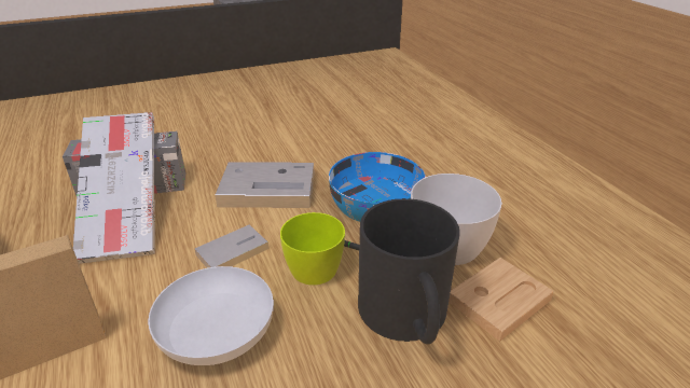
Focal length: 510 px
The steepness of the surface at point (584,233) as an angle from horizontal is 0°.
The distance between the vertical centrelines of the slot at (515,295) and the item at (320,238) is 21 centimeters.
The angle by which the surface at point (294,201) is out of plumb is 2°.
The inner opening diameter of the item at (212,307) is 11 centimeters.
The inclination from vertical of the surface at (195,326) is 90°.
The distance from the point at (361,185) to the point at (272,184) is 12 centimeters.
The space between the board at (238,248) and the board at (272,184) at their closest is 5 centimeters.
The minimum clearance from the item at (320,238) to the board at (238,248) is 3 centimeters.
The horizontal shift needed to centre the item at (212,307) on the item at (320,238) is 12 centimeters.
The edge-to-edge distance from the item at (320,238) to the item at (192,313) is 3 centimeters.
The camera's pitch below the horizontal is 34°.
